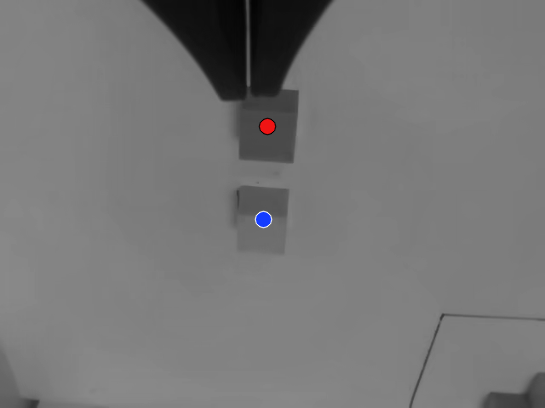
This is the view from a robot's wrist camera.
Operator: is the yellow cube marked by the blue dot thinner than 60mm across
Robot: yes
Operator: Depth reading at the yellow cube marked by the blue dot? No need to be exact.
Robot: 403mm
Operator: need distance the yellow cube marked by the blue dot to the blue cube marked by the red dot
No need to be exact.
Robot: 82mm
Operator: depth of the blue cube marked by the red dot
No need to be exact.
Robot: 355mm
